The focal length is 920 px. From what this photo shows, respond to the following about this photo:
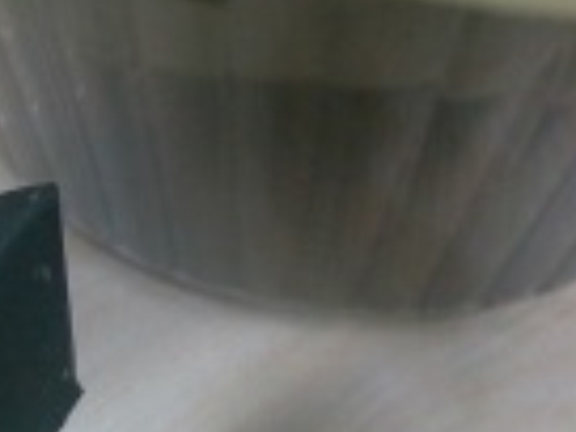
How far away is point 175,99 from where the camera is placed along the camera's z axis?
3.56 inches

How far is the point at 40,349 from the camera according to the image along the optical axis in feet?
0.29

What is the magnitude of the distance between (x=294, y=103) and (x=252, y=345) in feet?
0.25

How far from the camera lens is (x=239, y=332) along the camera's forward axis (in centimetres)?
15.6

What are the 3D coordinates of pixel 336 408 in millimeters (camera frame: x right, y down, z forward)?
(8, 31, 150)

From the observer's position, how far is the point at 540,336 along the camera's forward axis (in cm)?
15.9

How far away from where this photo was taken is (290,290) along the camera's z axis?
0.15 meters

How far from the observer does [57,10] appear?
0.282ft

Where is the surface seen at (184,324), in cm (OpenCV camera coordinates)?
(-1.7, 1.8, 15.5)

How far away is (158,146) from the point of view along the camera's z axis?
0.10 meters

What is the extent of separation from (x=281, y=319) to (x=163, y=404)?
2.4cm

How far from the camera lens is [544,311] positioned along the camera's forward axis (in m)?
0.16

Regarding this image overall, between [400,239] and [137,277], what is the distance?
0.06 m

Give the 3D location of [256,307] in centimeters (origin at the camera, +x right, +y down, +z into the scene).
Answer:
(-0.5, 1.5, 15.8)

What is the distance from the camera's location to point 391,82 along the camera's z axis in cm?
8.2
